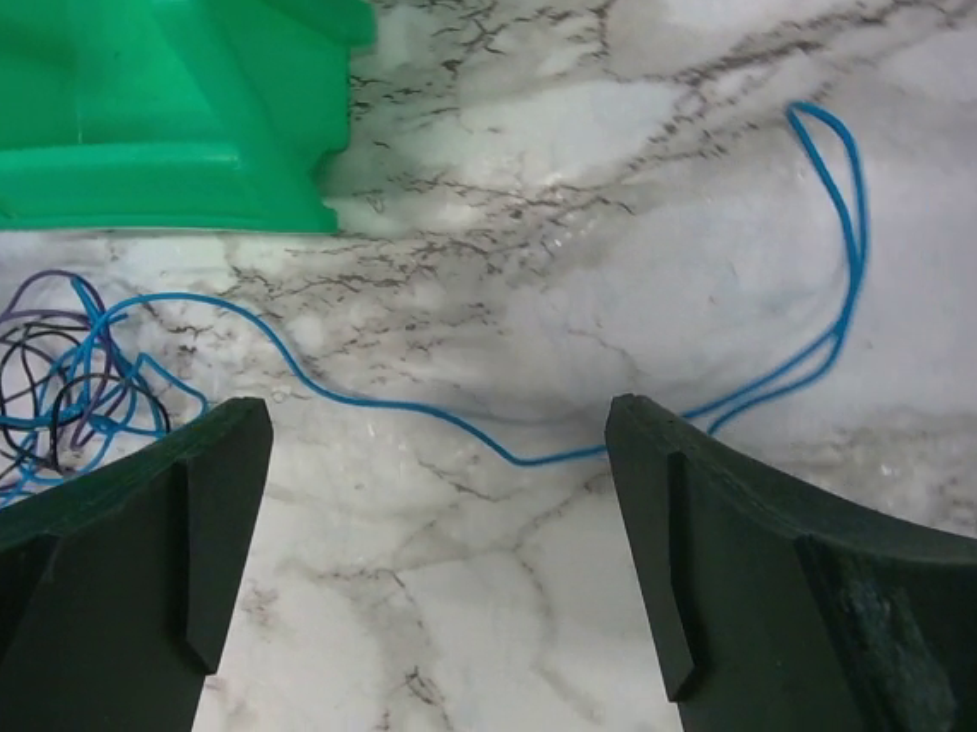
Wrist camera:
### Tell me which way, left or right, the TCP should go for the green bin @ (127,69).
Left.

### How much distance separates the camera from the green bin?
Approximately 21.4 cm.

